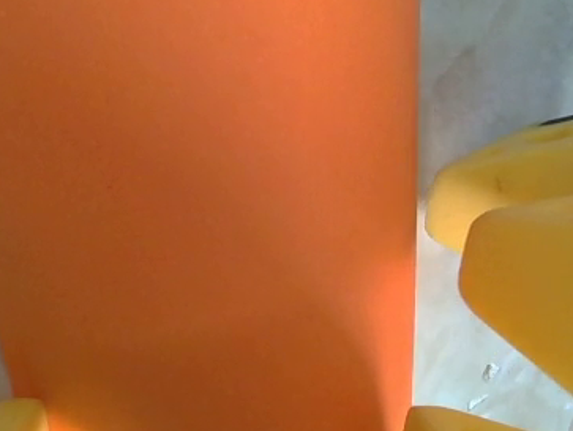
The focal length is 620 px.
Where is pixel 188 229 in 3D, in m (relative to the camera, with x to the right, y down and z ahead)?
(-0.015, 0.002, 0.094)

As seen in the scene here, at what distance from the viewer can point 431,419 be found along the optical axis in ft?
0.28

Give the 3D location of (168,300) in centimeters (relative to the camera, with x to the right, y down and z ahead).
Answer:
(-1.8, 1.3, 9.4)

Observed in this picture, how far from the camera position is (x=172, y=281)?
9.4 centimetres

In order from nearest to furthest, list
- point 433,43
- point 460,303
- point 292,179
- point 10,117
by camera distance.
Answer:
point 10,117, point 292,179, point 433,43, point 460,303

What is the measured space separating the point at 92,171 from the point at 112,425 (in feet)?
0.13

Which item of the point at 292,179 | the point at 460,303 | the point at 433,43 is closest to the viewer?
the point at 292,179

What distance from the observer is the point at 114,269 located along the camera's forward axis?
0.291 ft

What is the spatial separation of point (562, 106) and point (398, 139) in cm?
9.2

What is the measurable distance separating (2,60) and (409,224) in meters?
0.09

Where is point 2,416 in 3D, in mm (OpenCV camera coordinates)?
(-38, 27, 80)

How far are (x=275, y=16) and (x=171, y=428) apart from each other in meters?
0.07

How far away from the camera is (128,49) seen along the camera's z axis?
0.274 ft

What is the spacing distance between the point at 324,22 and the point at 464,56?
2.36 inches

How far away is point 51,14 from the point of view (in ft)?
0.25

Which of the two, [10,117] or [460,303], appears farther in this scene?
[460,303]

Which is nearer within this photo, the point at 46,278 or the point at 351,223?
the point at 46,278

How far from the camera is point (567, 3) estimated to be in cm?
18.1

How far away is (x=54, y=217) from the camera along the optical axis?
83mm

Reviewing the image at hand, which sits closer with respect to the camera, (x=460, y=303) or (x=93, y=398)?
(x=93, y=398)

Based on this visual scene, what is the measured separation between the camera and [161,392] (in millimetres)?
96

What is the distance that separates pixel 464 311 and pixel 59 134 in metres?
0.13

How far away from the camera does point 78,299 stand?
8.7 centimetres
